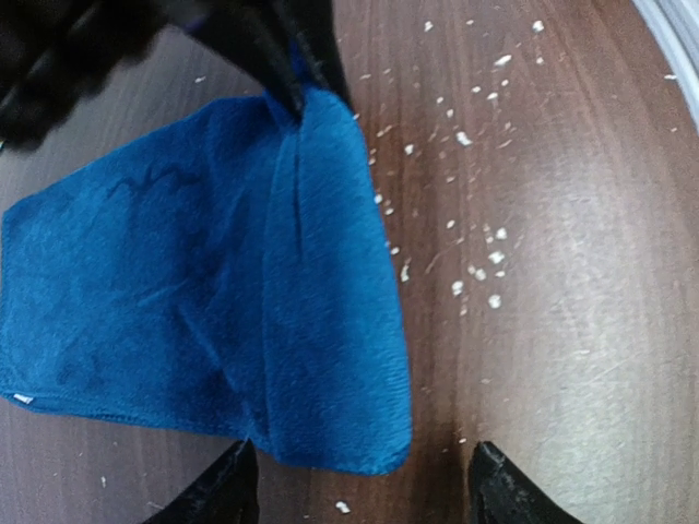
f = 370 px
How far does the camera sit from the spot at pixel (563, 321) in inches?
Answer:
4.3 inches
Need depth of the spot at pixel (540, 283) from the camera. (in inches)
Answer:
4.4 inches
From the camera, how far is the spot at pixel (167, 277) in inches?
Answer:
5.7 inches
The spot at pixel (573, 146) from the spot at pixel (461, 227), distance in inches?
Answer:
2.2 inches
